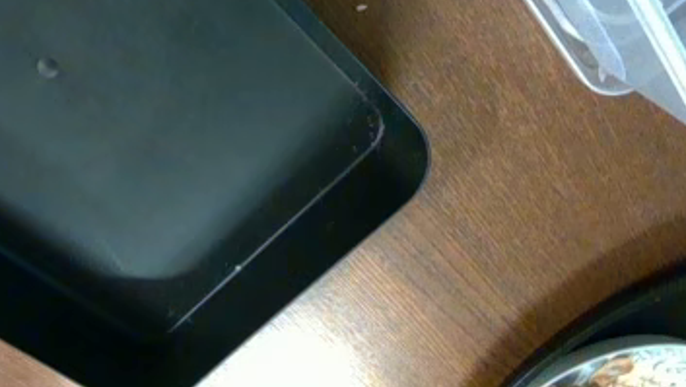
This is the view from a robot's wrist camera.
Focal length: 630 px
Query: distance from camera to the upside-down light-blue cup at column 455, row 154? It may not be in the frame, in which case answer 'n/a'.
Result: n/a
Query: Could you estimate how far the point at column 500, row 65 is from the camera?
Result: 29.0 cm
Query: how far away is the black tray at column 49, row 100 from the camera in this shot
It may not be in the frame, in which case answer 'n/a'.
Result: 26.3 cm
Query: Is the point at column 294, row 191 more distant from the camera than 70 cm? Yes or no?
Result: no
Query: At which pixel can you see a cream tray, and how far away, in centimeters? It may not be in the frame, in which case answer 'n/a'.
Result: n/a
